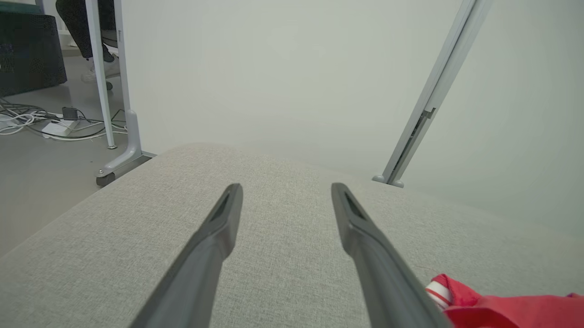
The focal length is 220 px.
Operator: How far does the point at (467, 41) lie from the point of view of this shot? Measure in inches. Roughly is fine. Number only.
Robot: 24
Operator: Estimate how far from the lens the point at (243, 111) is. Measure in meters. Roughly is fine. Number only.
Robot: 0.79
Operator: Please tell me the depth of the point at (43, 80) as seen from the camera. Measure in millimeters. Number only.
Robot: 1103
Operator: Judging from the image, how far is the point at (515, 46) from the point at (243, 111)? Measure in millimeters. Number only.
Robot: 820
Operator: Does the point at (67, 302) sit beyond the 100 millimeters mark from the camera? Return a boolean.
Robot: true
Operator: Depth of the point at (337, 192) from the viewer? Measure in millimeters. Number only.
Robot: 95
